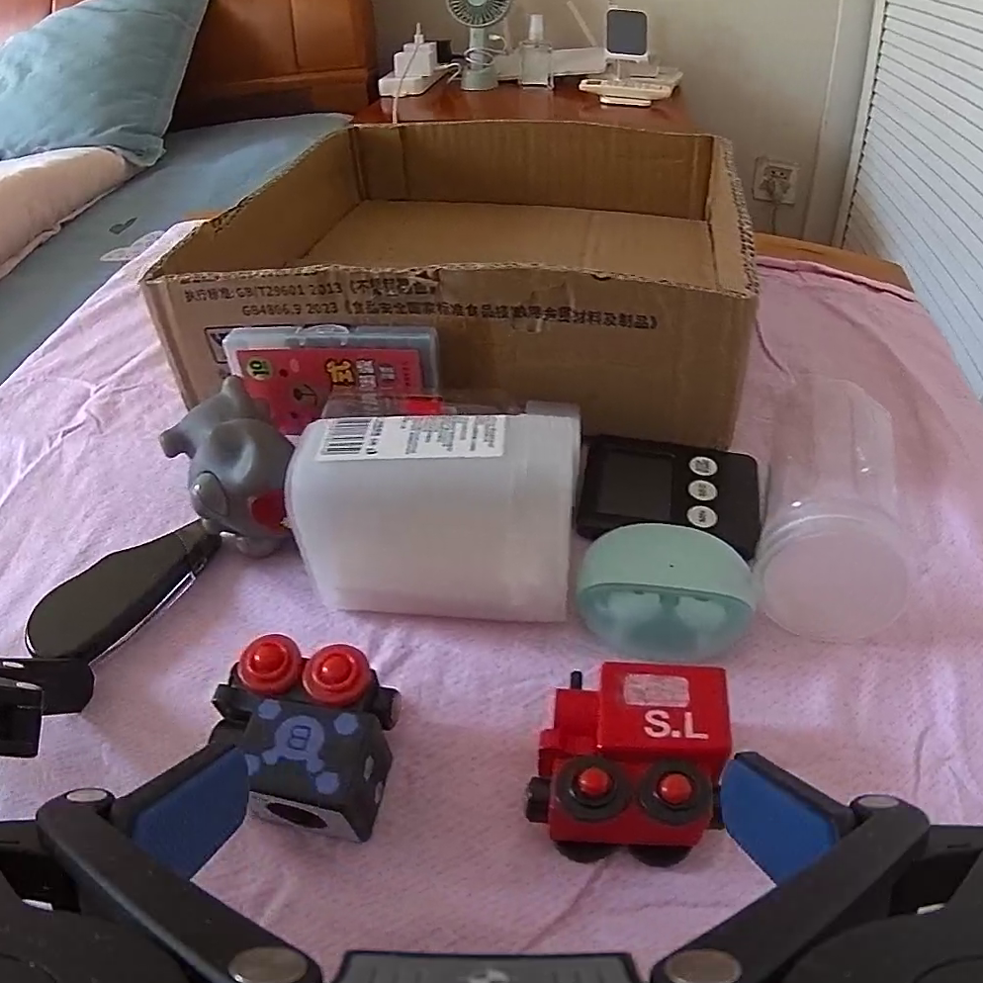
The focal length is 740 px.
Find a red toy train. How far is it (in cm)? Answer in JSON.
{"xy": [636, 755], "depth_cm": 18.3}
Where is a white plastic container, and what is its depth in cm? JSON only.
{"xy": [449, 514], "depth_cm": 20.7}
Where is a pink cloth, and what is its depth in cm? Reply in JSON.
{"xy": [959, 715], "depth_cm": 20.7}
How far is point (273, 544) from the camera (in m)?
0.26
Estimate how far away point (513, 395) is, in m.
0.28
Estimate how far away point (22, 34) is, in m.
0.81
